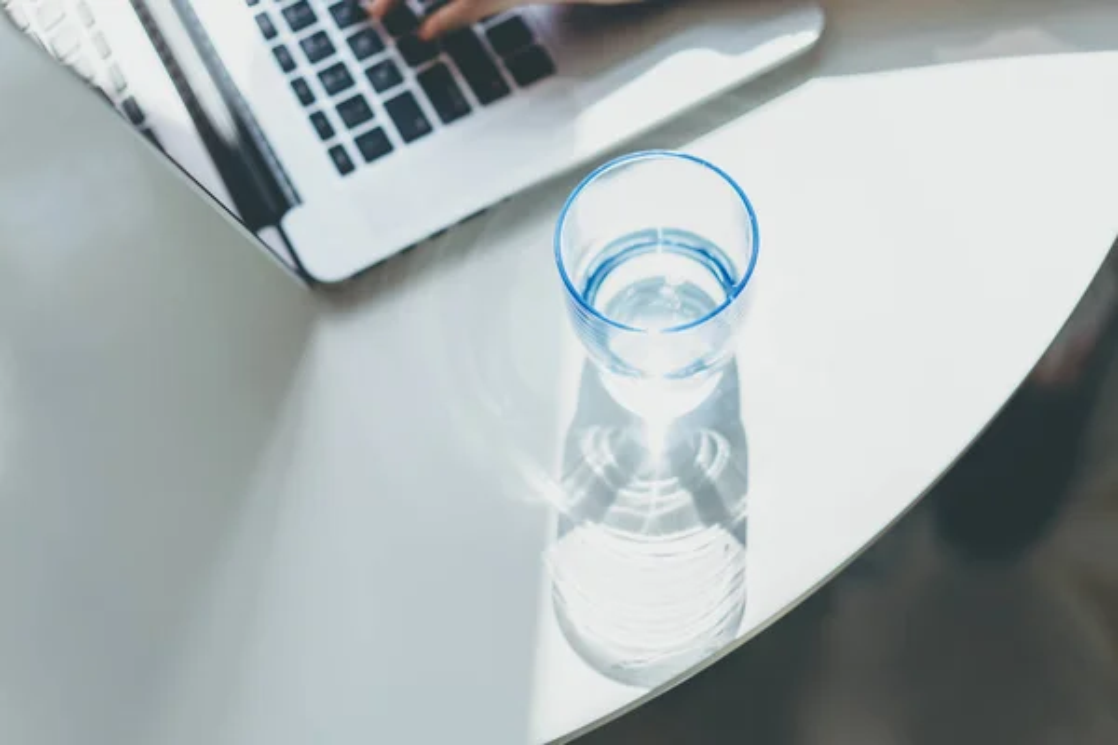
| the keyboard key at pixel column 476, row 66 observed depth | 850 millimetres |
| pixel column 272, row 99 observed depth | 843 millimetres |
| the blue rim of glass observed depth | 795 millimetres |
| pixel column 286, row 442 observed depth | 790 millimetres |
| pixel column 317, row 36 observed depth | 860 millimetres |
| pixel column 284, row 544 observed depth | 770 millimetres |
| direct distance the keyboard key at pixel column 476, row 66–the blue rim of glass at pixel column 649, row 157 | 105 millimetres |
| pixel column 317, row 36 ↔ pixel column 272, row 99 distance | 40 millimetres |
